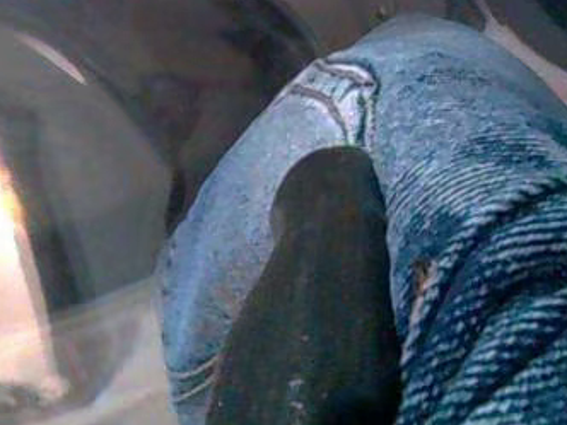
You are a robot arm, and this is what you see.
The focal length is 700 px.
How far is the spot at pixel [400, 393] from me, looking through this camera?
Approx. 2.4 inches.
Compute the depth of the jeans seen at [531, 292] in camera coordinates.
Approx. 2.3 inches.
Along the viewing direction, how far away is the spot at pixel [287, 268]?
Approx. 2.7 inches.
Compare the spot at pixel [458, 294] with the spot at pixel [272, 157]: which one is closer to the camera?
The spot at pixel [458, 294].
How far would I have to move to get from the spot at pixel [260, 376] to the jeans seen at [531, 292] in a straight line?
Approx. 1.0 inches.
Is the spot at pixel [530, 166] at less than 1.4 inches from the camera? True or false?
False.
